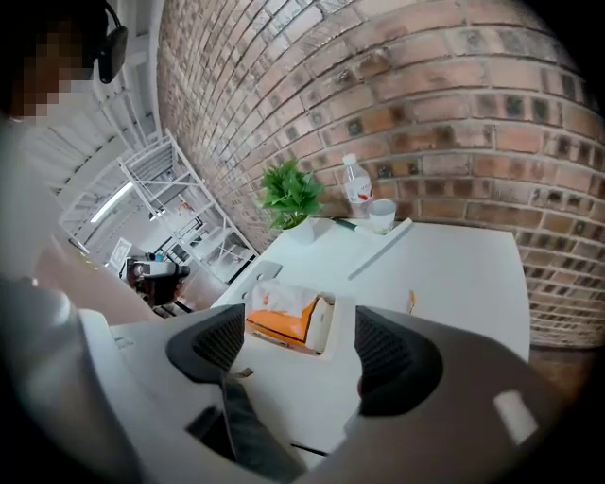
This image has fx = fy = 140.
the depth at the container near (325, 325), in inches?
It's 9.8 inches away.
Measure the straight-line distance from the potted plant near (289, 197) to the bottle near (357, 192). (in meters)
My estimate is 0.175 meters.
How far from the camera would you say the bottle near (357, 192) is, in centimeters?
33.6 centimeters from the camera.
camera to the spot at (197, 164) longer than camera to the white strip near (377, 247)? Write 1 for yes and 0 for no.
1
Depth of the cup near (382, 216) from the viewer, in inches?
The depth is 12.1 inches.
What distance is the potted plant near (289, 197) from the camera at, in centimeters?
I'd estimate 36.6 centimeters.
